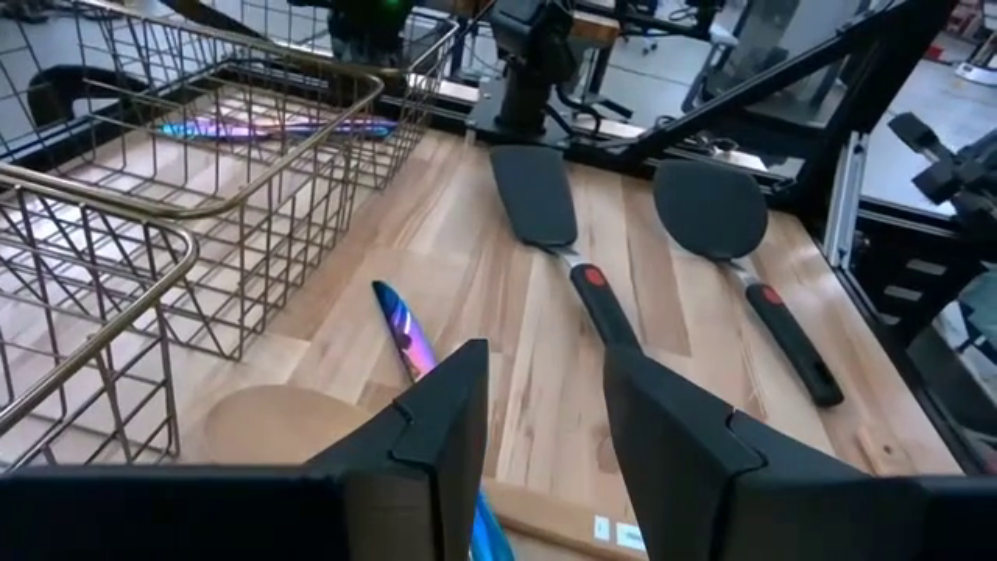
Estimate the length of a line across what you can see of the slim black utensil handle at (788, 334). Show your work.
Real size ≈ 12.1 cm
Edges: (756, 284), (834, 404)
Apparent size = √((834 − 756)² + (404 − 284)²) = 143 px
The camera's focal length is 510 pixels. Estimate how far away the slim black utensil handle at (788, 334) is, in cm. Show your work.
Distance = focal length × real size ÷ apparent size = 510 × 12.1 ÷ 143 = 43.2 cm
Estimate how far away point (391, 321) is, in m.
0.36
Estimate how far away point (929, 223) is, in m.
0.65
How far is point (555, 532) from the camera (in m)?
0.26
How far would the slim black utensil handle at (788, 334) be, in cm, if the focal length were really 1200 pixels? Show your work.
Distance = focal length × real size ÷ apparent size = 1200 × 12.1 ÷ 143 = 101.5 cm
